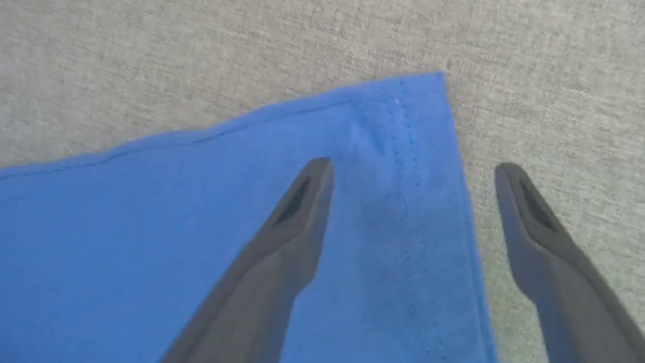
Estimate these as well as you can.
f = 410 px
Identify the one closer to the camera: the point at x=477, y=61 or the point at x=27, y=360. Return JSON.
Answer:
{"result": "point at x=477, y=61"}
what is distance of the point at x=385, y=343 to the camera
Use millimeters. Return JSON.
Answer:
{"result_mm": 127}
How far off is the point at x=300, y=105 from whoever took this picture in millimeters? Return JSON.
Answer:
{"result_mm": 126}
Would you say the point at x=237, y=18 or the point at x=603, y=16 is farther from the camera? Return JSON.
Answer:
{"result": "point at x=237, y=18"}
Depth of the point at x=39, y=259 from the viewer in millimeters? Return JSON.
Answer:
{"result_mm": 156}
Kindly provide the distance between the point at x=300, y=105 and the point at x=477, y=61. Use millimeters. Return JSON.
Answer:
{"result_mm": 55}
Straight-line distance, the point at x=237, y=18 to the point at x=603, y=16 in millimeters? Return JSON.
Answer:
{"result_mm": 109}
